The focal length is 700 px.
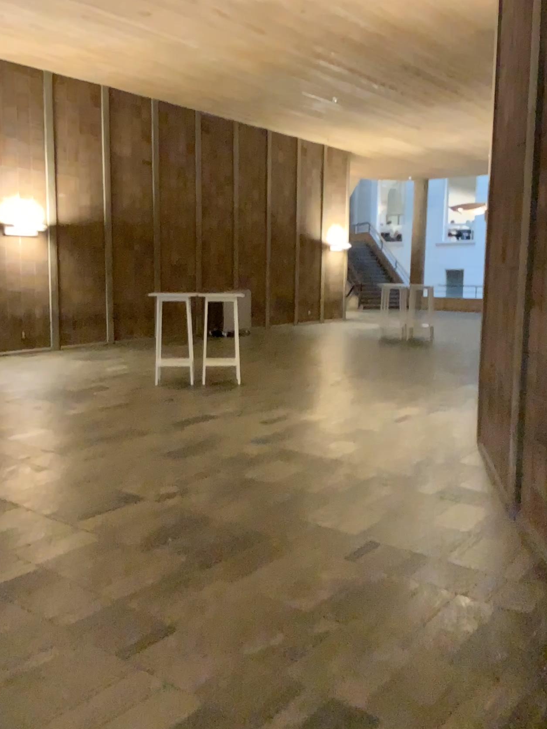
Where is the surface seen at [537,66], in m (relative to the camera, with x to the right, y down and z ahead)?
(1.38, -1.55, 3.62)

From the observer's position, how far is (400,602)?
3.26 m

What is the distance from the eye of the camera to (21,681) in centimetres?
264

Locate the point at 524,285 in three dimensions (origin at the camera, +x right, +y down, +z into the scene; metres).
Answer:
(1.43, -0.45, 3.98)

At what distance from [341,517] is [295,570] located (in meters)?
0.79

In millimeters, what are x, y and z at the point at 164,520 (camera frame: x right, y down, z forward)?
(-650, 937, 4219)

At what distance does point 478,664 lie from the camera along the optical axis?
276 cm

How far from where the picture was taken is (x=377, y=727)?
7.82ft

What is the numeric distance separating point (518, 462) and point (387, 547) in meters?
1.06

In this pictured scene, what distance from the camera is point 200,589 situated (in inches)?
132

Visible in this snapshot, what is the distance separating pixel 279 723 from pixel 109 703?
0.61 metres

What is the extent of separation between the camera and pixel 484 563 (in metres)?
3.69

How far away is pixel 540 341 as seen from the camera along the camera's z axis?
12.9 ft

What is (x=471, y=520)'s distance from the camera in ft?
14.1

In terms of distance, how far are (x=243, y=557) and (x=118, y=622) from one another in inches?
33.9

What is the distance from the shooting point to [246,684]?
8.59ft
